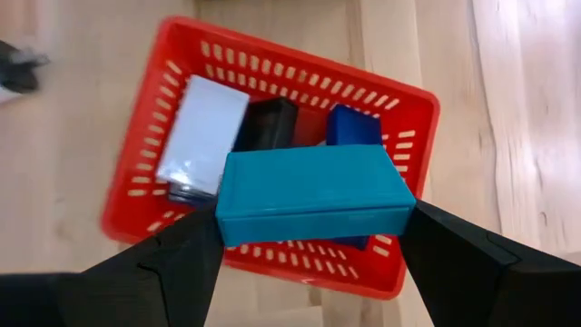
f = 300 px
### how long is the teal box at [315, 192]
(A) 1.2 in
(B) 2.4 in
(C) 4.7 in
B

